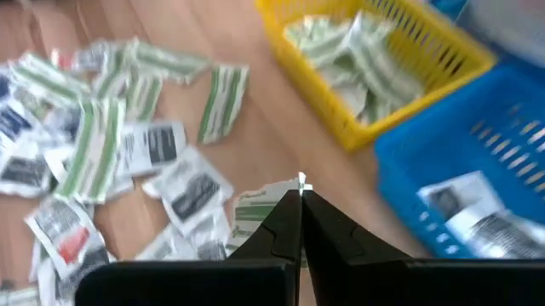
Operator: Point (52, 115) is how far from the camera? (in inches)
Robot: About 9.4 in.
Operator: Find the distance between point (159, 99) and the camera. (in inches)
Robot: I'd estimate 9.8 in.
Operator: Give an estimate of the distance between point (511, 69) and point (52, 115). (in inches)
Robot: 14.0 in
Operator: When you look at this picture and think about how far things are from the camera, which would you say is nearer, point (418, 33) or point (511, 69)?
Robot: Looks like point (511, 69).
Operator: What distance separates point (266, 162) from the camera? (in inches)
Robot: About 8.5 in from the camera.
